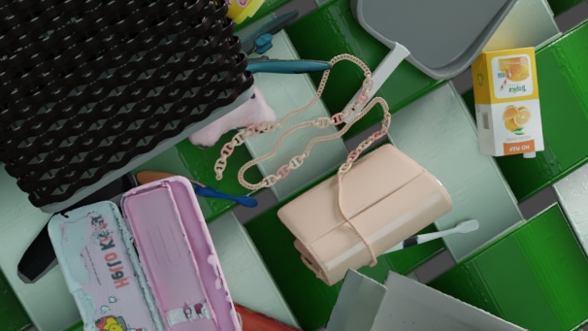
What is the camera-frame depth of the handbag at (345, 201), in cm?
91.1
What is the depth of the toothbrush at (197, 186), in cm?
96.1
